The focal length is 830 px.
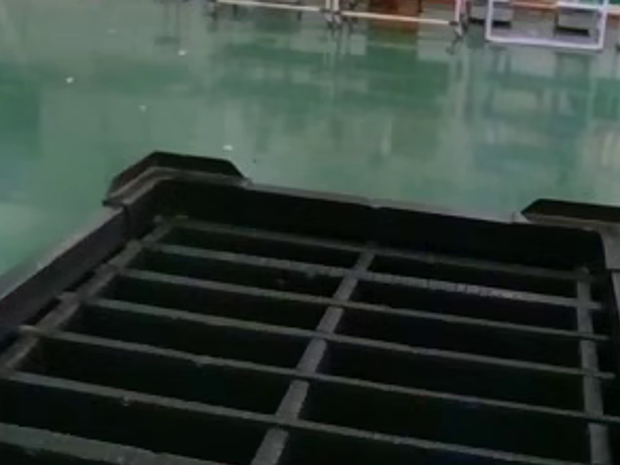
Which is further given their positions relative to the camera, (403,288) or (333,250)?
(333,250)

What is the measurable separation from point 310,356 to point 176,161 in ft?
0.731

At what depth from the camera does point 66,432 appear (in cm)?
39.9

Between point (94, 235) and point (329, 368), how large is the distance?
172 mm

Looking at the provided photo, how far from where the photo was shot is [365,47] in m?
5.446

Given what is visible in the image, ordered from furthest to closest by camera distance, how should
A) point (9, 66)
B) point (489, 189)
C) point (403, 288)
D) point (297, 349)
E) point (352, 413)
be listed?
point (9, 66), point (489, 189), point (403, 288), point (297, 349), point (352, 413)

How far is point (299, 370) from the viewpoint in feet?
1.353

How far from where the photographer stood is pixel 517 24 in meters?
6.092

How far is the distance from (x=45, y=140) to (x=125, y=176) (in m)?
3.019

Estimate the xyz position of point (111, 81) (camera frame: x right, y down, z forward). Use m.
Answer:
(-1.010, -0.778, 4.314)

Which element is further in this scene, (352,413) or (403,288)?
(403,288)

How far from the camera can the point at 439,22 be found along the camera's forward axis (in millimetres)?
6052

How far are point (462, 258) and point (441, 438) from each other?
0.178 m

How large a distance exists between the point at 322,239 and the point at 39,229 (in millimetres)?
2236

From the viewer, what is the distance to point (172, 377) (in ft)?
1.389

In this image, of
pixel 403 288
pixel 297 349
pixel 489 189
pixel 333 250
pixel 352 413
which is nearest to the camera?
pixel 352 413

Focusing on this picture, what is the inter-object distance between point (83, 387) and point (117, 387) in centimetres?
3.3

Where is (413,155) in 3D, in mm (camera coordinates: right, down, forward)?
(439, -326, 3468)

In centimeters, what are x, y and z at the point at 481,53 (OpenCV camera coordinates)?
(116.2, -121.1, 547.4)

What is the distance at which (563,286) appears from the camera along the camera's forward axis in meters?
0.519

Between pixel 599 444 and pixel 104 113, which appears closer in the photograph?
pixel 599 444

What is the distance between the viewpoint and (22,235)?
258.8 centimetres

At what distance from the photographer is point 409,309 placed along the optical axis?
18.62 inches
